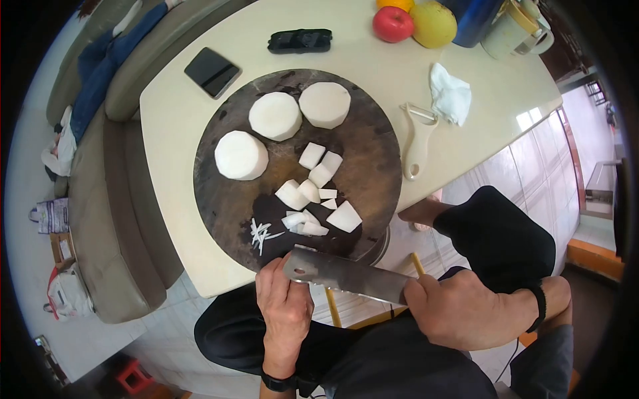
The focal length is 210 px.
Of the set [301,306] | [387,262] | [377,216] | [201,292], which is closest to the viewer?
[301,306]

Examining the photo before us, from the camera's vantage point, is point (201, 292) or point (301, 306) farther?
point (201, 292)

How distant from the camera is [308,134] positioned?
260 mm

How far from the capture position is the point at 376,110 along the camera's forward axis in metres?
0.244

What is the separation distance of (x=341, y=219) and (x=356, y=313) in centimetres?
71.6

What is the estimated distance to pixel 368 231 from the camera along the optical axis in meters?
0.258

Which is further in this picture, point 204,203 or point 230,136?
point 204,203

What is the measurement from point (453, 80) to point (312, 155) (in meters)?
0.290

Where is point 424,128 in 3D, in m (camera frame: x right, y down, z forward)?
(0.158, -0.123, 0.259)

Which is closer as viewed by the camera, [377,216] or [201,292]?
[377,216]

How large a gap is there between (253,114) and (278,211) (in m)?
0.131

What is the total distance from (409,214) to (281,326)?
46.1 centimetres

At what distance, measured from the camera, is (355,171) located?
25.5 cm

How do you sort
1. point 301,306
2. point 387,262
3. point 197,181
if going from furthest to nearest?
point 387,262 > point 197,181 > point 301,306

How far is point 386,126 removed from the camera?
24.6 cm

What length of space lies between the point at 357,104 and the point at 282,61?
7.11 inches

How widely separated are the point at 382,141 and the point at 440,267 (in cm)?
74.0

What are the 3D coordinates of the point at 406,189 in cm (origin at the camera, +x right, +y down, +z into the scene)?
(13.3, -3.1, 28.7)

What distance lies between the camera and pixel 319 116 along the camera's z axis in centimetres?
21.6

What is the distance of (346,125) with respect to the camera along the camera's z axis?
9.91 inches

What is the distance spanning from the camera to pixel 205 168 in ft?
0.926

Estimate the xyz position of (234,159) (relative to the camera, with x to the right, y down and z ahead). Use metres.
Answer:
(-0.104, -0.062, 0.233)

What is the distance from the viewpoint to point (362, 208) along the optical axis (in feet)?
0.850
